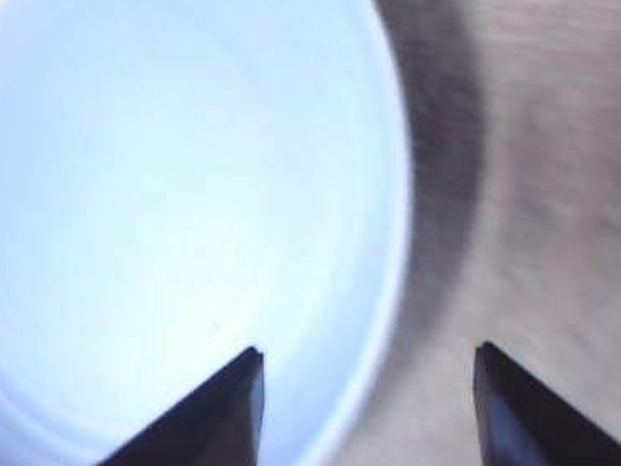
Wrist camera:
Query: How far back from the lens is the surface at (9, 356)? No need to be exact. Tell me briefly.
Result: I'd estimate 24 cm.
Query: Now determine: the surface at (94, 253) or the surface at (521, 127), which is farther from the camera? Tell me briefly.
Result: The surface at (94, 253) is farther.
Query: How far from the camera would you say the surface at (478, 256) is? No need to be exact. Tell me briefly.
Result: Somewhere near 18 cm.
Query: What distance separates the surface at (498, 328) from the camera? No need to be exact. Tell me briefly.
Result: I'd say 18 cm.
Query: What's the 3D distance the surface at (318, 460) to the surface at (414, 386)? No need to be exact. Tell me briefly.
Result: Straight line: 3 cm.
Query: The surface at (414, 386) closer than 10 cm to the lens?
Result: no
Query: Say how far the surface at (94, 253) is from the surface at (478, 256). No need to be exact. Tell me briefly.
Result: My estimate is 12 cm.
